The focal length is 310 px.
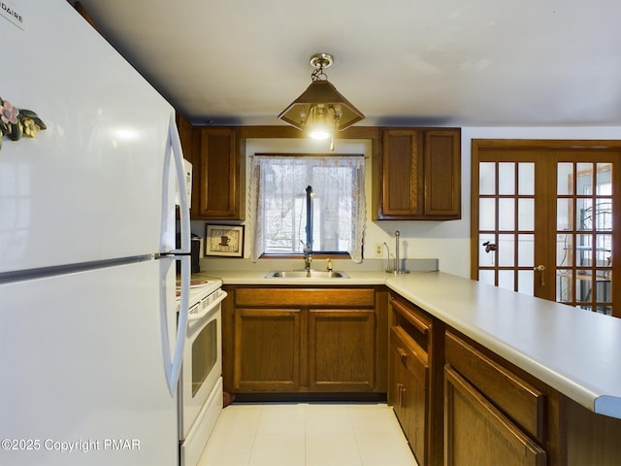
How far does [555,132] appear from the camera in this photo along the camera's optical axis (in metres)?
2.80

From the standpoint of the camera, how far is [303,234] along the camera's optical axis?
2828 mm

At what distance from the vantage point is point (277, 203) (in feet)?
9.18

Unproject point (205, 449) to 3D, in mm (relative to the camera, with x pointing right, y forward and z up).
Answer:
(-609, 1786, -1254)

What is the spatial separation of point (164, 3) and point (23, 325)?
4.59 ft

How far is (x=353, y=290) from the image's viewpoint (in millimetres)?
2289

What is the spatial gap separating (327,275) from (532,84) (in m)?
2.00

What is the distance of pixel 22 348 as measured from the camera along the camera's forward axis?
530 mm

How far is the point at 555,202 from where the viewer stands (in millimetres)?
2803

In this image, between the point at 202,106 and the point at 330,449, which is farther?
the point at 202,106

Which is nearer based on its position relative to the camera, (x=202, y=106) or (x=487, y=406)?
(x=487, y=406)

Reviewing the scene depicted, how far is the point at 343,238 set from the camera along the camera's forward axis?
9.26 feet

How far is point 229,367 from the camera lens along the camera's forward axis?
7.44 ft

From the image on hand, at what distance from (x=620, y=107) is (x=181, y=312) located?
3.36 meters

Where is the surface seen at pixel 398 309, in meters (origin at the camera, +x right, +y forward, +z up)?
(0.58, 2.03, -0.50)

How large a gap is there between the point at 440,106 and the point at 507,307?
5.55 ft

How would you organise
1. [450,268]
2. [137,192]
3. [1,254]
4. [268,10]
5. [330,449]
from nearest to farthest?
[1,254] → [137,192] → [268,10] → [330,449] → [450,268]

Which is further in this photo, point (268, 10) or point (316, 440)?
point (316, 440)

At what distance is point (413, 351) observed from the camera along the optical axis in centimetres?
167

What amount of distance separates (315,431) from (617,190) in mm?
3295

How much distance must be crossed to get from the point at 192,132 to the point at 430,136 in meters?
1.95

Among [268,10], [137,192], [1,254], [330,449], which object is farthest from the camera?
[330,449]

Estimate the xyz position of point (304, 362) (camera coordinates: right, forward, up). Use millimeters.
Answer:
(-46, 2270, -952)
